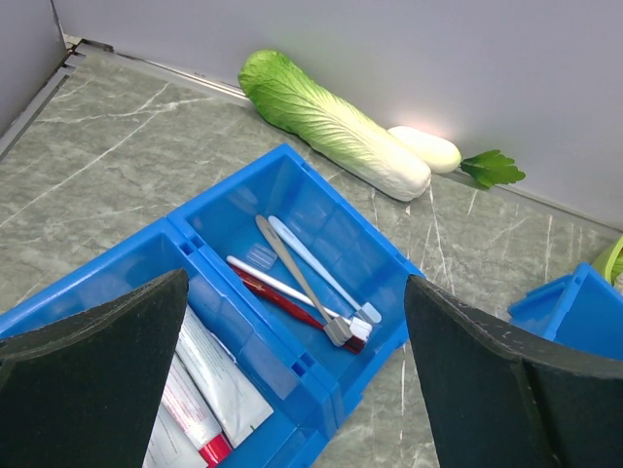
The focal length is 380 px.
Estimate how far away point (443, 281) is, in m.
0.524
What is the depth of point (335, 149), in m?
0.527
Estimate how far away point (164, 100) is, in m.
0.530
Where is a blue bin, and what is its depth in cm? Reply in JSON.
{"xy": [277, 185], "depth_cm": 43.7}
